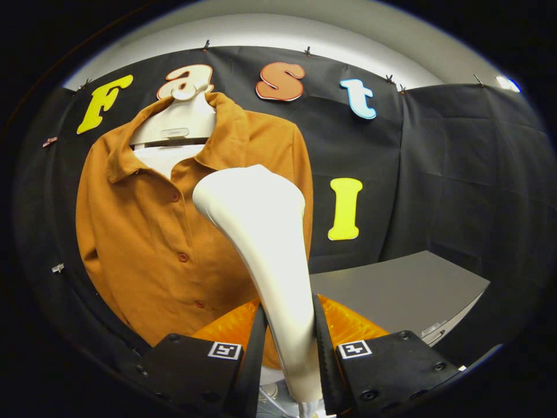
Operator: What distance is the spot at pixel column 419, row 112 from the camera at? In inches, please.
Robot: 30.2 inches
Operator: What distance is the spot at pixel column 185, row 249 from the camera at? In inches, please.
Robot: 9.5 inches
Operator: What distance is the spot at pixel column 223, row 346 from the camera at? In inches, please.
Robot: 2.4 inches
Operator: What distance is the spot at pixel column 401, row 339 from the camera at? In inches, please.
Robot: 2.1 inches
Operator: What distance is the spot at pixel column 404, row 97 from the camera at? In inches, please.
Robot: 32.2 inches
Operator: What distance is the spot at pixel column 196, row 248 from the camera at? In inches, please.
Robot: 9.7 inches
